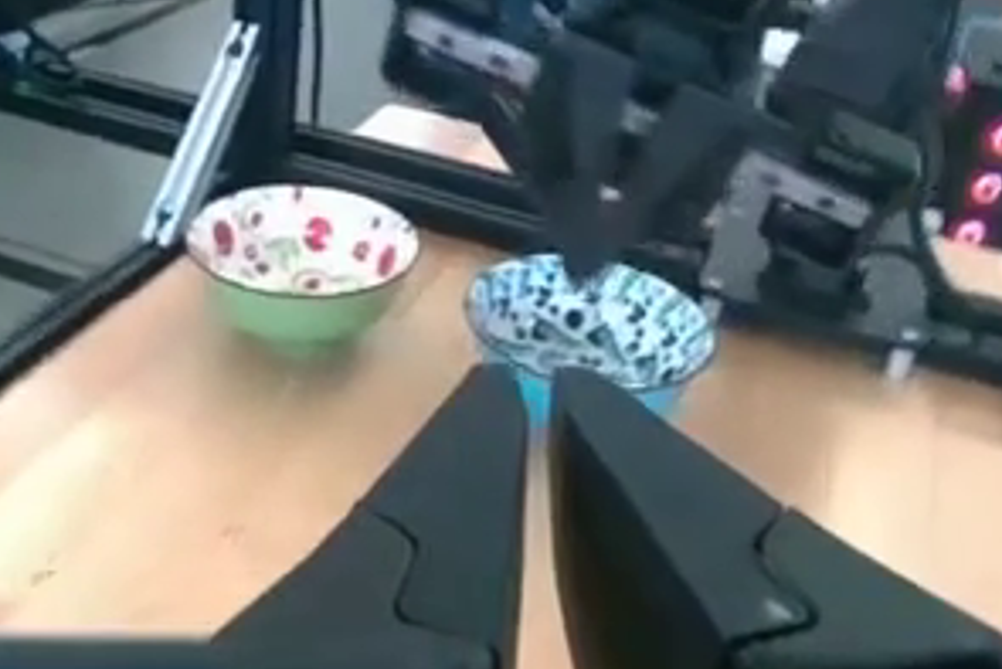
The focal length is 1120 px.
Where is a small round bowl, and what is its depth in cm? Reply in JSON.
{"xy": [303, 252], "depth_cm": 69.8}
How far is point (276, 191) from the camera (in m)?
0.705
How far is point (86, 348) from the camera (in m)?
0.632
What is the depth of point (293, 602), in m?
0.063
